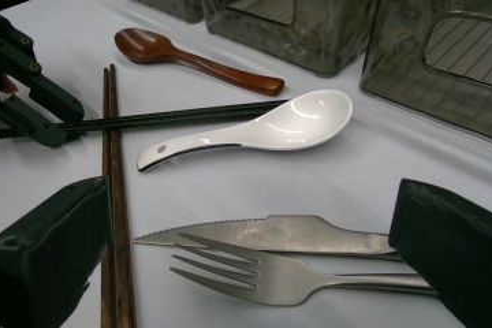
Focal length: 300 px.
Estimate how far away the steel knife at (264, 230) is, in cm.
15.5
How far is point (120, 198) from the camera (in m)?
0.173
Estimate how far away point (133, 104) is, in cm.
24.1
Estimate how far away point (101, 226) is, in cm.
7.7
